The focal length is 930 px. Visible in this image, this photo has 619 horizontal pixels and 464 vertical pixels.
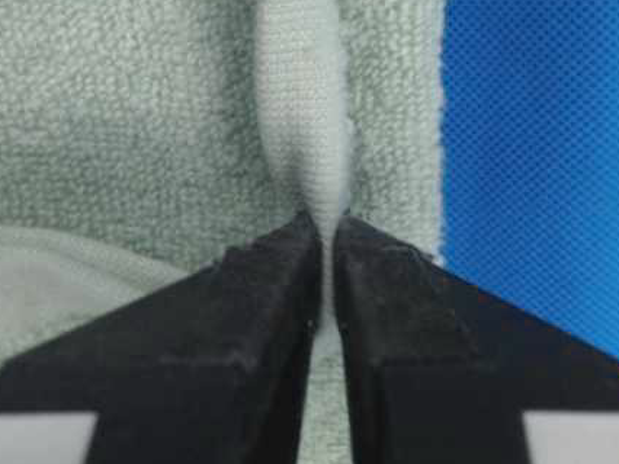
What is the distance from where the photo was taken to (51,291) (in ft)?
0.593

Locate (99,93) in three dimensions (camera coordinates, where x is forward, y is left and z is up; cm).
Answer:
(17.4, 4.0, 2.6)

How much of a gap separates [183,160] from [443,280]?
7.8cm

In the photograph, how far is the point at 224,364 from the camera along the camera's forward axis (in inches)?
3.34

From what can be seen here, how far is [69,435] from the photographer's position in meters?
0.074

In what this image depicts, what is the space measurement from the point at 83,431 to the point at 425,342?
0.034m

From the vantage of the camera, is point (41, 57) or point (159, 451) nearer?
point (159, 451)

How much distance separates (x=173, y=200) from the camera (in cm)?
17.9

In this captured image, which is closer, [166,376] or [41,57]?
[166,376]

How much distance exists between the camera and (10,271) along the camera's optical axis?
7.12 inches

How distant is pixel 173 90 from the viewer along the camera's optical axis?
0.173 metres

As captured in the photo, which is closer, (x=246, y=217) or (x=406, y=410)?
(x=406, y=410)

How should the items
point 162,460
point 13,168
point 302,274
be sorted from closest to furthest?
1. point 162,460
2. point 302,274
3. point 13,168

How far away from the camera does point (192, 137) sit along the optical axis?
17.6cm

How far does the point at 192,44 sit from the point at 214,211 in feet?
0.105

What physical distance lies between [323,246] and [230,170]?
0.102 feet

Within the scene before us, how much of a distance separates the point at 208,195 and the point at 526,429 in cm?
11.2

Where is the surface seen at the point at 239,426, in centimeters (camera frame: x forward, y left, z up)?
(7.7, 0.6, -1.6)

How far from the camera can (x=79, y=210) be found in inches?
7.10

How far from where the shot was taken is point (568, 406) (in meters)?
0.078

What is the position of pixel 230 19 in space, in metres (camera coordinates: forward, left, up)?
(0.169, 0.015, 0.039)

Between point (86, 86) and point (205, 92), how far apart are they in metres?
0.022

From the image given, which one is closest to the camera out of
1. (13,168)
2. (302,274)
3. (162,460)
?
(162,460)
